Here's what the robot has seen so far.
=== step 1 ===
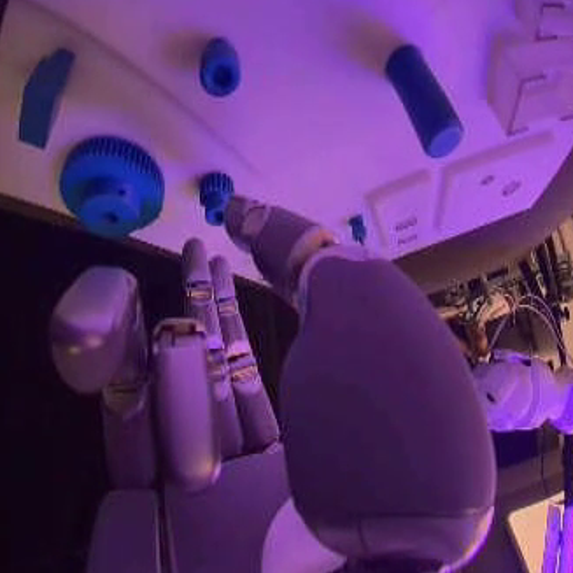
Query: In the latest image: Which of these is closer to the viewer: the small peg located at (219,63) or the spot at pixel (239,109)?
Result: The small peg located at (219,63).
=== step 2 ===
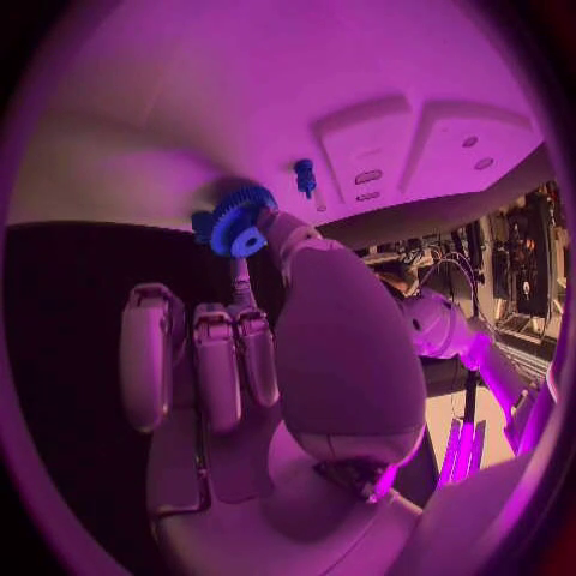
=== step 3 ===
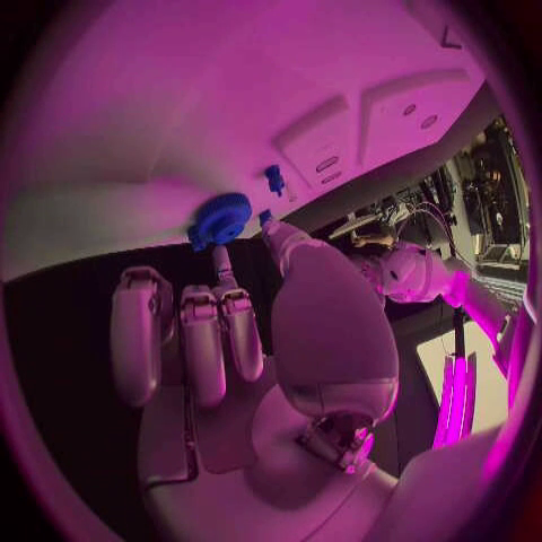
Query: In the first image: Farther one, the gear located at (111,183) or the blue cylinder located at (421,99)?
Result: The gear.
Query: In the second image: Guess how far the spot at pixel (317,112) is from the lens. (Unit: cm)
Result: 6.1 cm.
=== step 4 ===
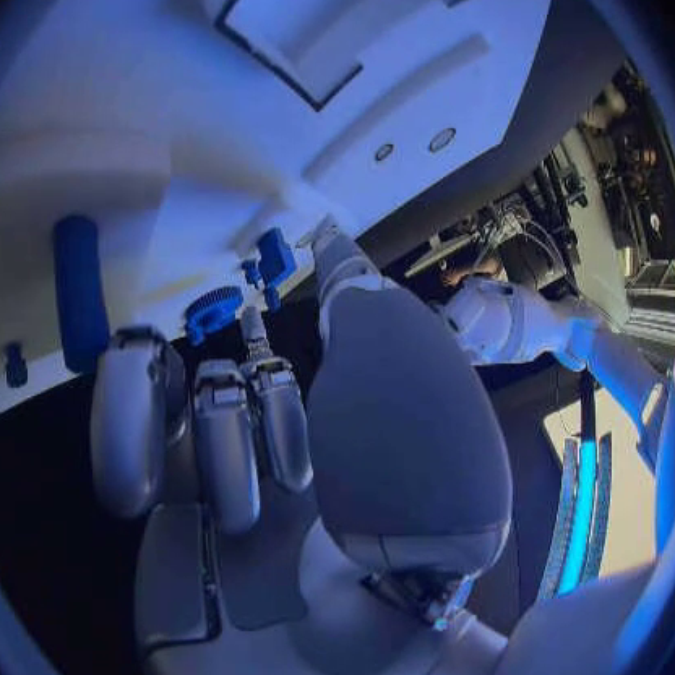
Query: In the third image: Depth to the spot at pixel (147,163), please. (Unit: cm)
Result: 5.7 cm.
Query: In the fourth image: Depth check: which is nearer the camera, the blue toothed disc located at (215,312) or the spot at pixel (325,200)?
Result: The spot at pixel (325,200).
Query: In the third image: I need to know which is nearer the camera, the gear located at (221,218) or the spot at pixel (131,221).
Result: The spot at pixel (131,221).
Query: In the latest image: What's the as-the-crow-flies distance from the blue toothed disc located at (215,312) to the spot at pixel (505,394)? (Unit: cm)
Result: 325.7 cm.
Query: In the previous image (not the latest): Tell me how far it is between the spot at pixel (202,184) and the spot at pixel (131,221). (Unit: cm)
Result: 6.6 cm.
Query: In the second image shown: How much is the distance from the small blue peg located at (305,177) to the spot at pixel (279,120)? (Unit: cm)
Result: 4.2 cm.
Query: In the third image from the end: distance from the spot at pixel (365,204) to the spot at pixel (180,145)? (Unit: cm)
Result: 18.4 cm.
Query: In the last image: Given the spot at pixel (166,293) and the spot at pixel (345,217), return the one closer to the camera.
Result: The spot at pixel (166,293).
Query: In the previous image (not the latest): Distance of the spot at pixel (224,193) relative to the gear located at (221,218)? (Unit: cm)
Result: 2.1 cm.
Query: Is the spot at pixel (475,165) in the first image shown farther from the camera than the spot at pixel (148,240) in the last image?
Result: Yes.
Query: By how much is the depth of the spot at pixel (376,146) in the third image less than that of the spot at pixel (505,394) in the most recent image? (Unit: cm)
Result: 226.9 cm.
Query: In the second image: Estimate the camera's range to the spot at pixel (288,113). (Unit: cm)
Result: 6.1 cm.
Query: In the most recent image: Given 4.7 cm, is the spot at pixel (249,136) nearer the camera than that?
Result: No.
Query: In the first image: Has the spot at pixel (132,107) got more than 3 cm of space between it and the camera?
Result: Yes.
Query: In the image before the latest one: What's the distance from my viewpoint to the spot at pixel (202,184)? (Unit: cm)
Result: 10.4 cm.
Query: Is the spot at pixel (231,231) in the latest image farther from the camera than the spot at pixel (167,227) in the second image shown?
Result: No.
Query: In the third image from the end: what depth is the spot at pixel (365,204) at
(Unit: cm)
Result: 16.7 cm.
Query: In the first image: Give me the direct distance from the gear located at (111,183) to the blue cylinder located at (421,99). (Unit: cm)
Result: 13.7 cm.
